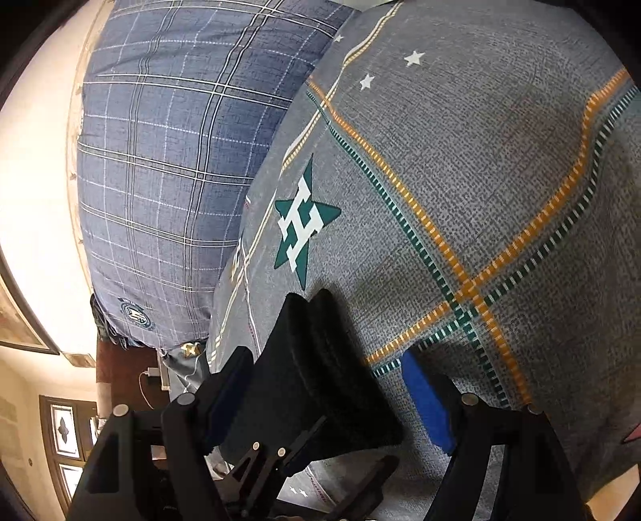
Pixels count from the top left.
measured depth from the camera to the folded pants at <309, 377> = 15 cm.
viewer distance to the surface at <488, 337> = 8 cm.
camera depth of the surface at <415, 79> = 10 cm.
